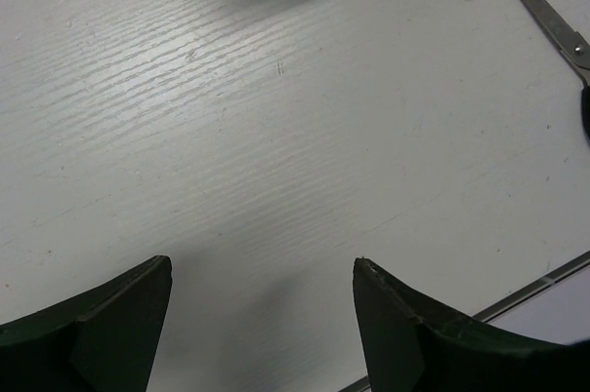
After going 9 cm forward, am I still short of the scissors near (577, 53)?
1) No
2) Yes
2
Compute the lateral displacement of the scissors near (577, 53) from the center of the fingertips.
1) 20.3 cm to the left
2) 20.3 cm to the right
2
